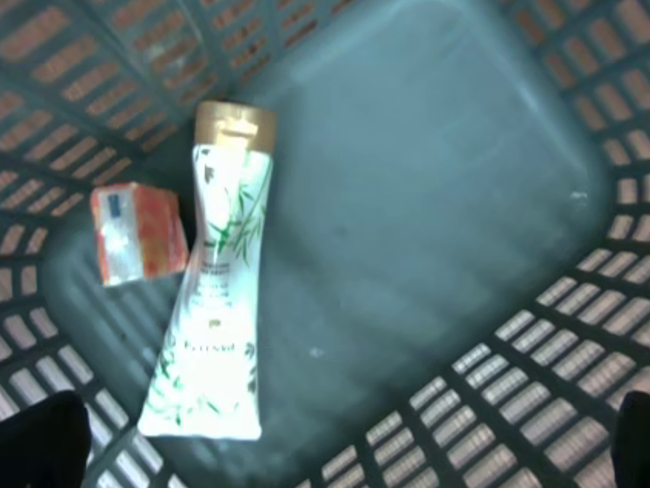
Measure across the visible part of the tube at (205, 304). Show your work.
Actual span ~ 21.1 cm
Opposite edges: (199, 435), (215, 102)
Span in pixels = sqrt((215 - 199)**2 + (435 - 102)**2) = 333 px
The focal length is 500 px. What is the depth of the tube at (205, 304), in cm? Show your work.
Distance from the camera = focal length * actual span / span in pixels = 500 * 21.1 / 333 = 31.7 cm
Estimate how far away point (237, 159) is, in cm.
29.0
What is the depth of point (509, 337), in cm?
32.0
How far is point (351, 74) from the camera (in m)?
0.344
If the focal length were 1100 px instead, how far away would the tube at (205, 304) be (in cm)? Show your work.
Distance from the camera = focal length * actual span / span in pixels = 1100 * 21.1 / 333 = 69.7 cm
